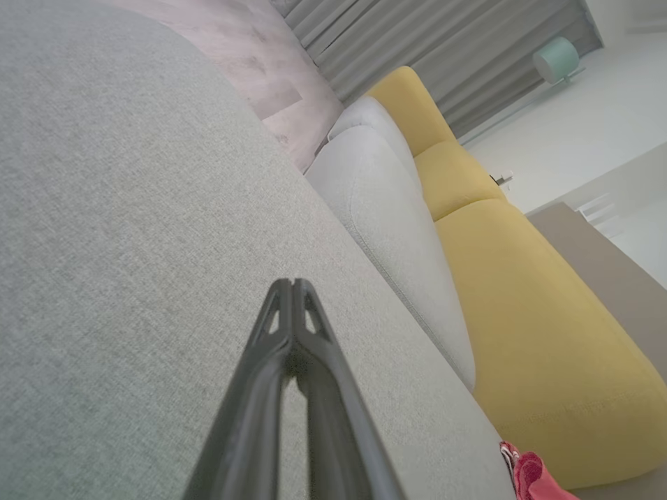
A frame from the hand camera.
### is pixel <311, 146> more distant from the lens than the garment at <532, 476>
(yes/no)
yes

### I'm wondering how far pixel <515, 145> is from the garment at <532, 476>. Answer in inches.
about 102.7 inches

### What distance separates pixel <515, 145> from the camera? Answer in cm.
about 262.7 centimetres

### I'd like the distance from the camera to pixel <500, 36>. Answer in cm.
about 315.7 centimetres

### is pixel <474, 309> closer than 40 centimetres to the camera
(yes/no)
no

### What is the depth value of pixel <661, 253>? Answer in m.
about 1.514 metres

